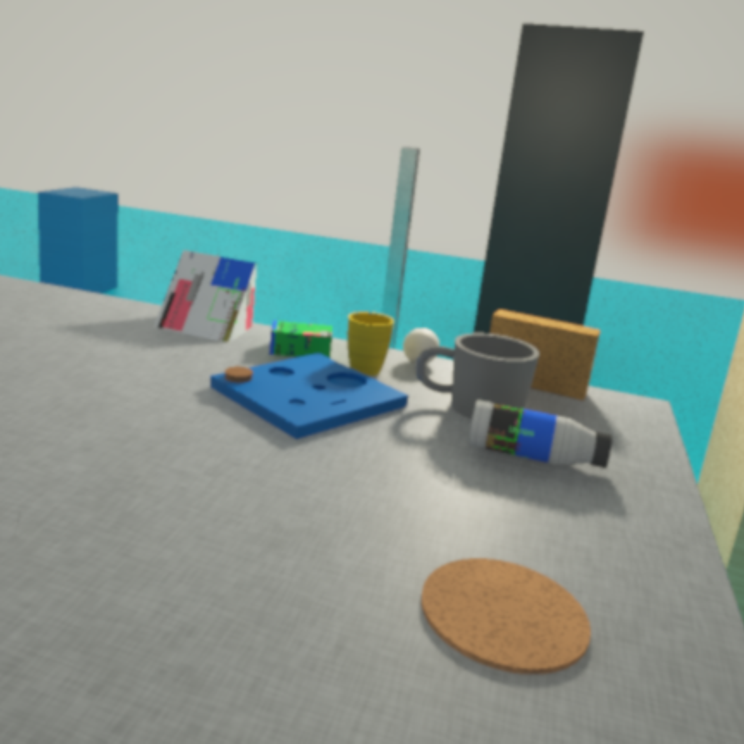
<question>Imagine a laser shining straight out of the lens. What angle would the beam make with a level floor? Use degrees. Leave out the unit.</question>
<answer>20</answer>
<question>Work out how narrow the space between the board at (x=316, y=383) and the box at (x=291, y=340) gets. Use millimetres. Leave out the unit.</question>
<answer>16</answer>
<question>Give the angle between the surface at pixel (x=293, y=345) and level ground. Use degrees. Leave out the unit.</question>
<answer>90</answer>
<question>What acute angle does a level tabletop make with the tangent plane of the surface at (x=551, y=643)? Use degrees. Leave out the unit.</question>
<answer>0</answer>
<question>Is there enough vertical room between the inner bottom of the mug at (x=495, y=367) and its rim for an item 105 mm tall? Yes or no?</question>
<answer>no</answer>
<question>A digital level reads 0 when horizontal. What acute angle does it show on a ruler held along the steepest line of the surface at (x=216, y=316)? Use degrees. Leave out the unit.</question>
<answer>52</answer>
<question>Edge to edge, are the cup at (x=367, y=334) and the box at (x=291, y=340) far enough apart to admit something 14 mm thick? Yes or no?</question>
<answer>yes</answer>
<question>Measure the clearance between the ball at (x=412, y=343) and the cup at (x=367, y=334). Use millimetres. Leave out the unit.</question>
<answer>32</answer>
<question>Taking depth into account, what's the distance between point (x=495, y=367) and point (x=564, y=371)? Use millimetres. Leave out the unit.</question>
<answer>146</answer>
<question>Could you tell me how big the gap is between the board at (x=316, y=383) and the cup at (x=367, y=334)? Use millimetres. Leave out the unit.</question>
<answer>13</answer>
